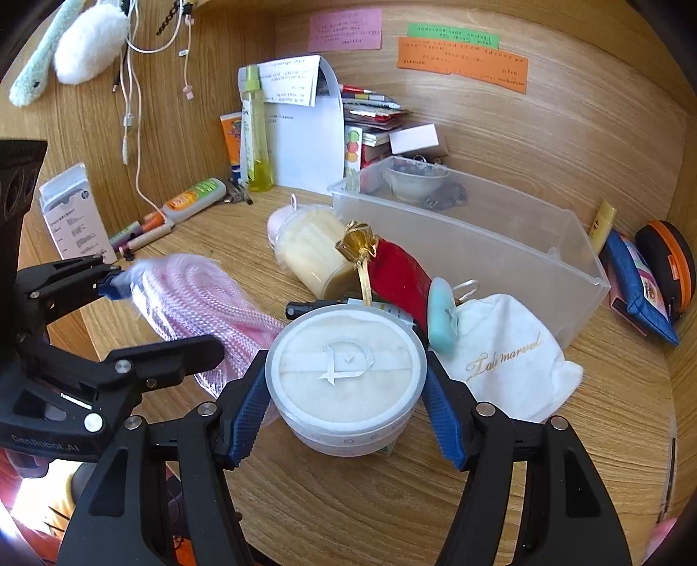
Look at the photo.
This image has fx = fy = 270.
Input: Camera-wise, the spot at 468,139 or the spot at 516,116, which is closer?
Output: Comparing how far the spot at 468,139 and the spot at 516,116 are from the camera, the nearer is the spot at 516,116.
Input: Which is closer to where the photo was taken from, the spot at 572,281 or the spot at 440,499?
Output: Of the spot at 572,281 and the spot at 440,499, the camera is closer to the spot at 440,499.
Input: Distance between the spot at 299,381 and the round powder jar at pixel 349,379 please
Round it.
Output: A string stretched from the spot at 299,381 to the round powder jar at pixel 349,379 would measure 0.02 meters.
